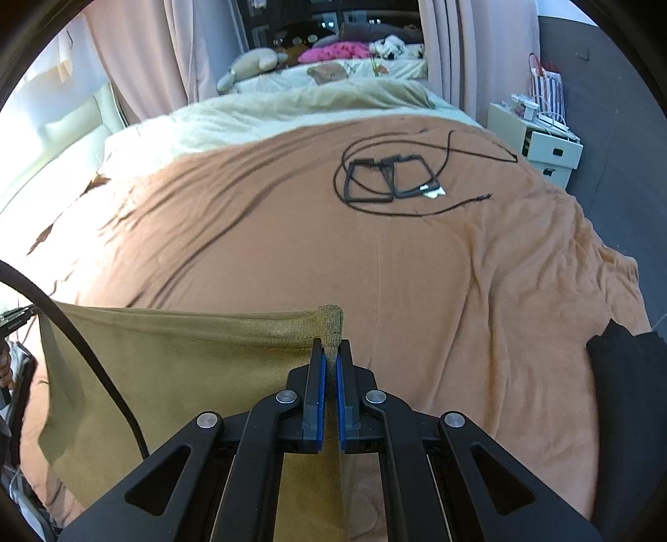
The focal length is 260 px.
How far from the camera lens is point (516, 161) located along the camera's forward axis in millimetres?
447

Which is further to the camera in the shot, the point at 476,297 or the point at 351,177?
the point at 351,177

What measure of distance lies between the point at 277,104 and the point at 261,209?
613 mm

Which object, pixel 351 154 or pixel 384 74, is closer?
pixel 351 154

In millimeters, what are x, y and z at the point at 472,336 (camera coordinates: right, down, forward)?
(153, 57, 253)

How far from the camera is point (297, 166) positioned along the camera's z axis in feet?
1.714

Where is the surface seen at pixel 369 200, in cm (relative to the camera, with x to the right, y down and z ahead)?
(6.7, -14.2, 43.8)

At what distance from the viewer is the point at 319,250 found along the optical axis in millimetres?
380

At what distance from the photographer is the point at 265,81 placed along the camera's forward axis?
1067 millimetres

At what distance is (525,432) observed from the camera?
0.568 feet

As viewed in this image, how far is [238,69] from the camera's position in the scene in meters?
1.015

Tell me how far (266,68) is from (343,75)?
41.2cm

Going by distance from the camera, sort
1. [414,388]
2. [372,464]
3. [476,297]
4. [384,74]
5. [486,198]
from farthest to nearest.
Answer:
[384,74]
[486,198]
[476,297]
[414,388]
[372,464]

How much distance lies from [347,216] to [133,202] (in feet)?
2.295

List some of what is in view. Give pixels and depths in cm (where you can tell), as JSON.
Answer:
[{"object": "dark garment", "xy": [625, 375]}, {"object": "bedspread", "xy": [292, 250], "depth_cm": 38.9}, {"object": "black coiled cable", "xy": [405, 214]}]

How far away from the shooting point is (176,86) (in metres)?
0.973

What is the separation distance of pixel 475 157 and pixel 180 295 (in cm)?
61.6

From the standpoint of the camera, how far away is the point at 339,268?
0.351 m
